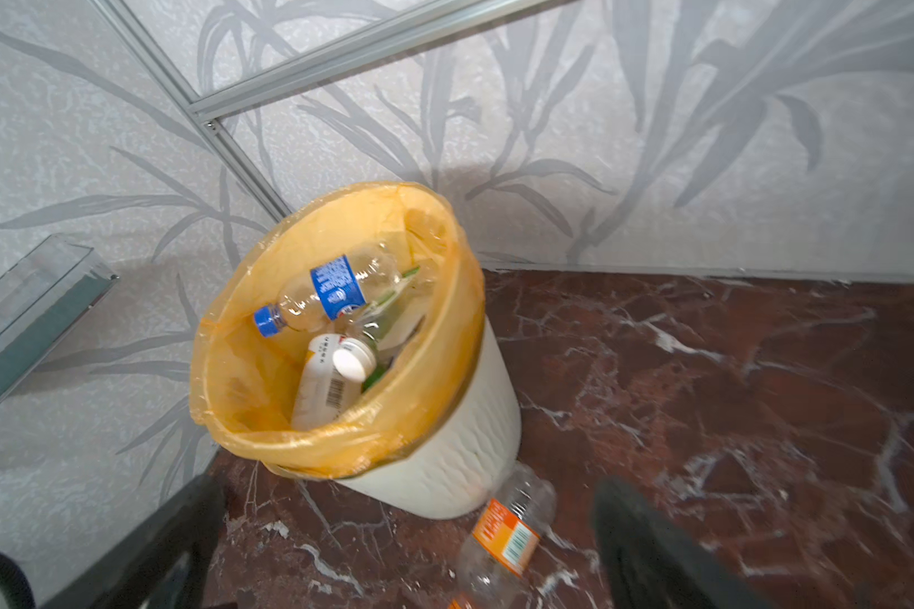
Counting only the direction the gripper points, the bottle located at (x=342, y=284) is ahead of the jaw tips by 30.7 centimetres.
To line the gripper up with the bottle located at (x=342, y=284), it needs to move 7.0 centimetres left.
